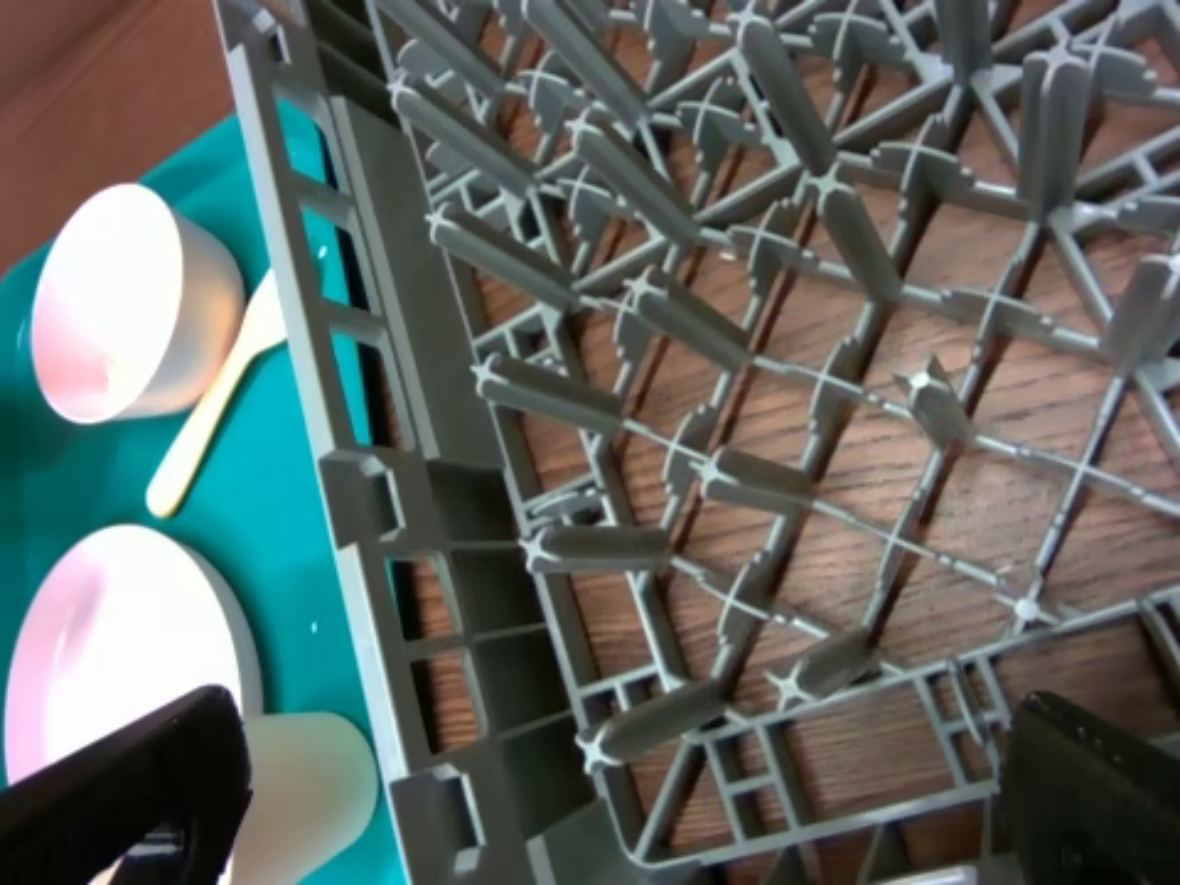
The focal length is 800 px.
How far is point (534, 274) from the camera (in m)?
0.281
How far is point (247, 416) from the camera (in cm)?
40.0
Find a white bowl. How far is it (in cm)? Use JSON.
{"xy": [141, 293], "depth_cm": 40.2}
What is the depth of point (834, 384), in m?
0.244
